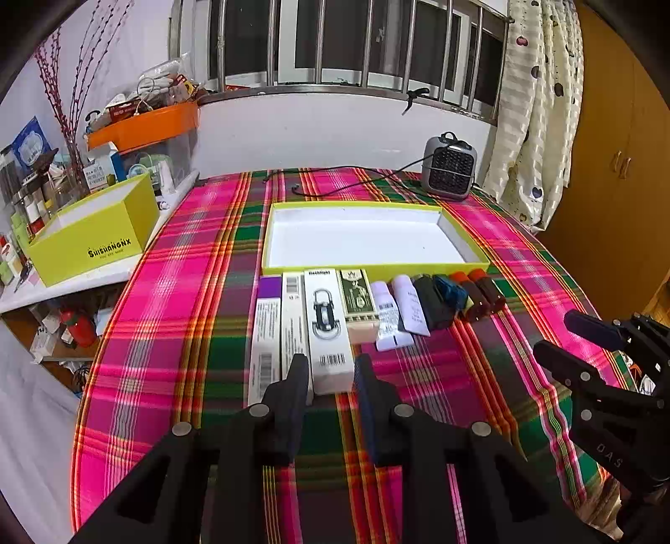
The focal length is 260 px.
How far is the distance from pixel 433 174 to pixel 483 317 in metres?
0.354

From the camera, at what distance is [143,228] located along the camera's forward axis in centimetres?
33.3

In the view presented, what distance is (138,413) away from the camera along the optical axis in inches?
6.49

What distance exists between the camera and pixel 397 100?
2.042ft

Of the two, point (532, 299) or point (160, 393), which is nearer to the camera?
point (160, 393)

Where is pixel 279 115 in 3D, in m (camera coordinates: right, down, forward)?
(-0.152, -0.519, 0.604)

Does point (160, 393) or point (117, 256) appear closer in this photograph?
point (160, 393)

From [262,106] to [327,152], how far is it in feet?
0.818

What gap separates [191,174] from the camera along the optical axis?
591 millimetres

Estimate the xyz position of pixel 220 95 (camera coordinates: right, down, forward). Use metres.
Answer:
(-0.318, -0.562, 0.514)

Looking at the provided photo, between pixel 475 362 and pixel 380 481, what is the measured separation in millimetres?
147

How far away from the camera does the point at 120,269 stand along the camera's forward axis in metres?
0.299

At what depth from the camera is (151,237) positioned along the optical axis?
1.181 ft

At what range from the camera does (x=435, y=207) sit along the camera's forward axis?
38.4 cm

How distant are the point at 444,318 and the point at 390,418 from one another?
18.7 cm

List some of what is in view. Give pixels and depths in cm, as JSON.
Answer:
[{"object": "plaid table", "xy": [201, 259], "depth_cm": 31.4}]

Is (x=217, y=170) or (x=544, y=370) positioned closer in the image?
(x=544, y=370)

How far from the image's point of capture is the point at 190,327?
0.780ft
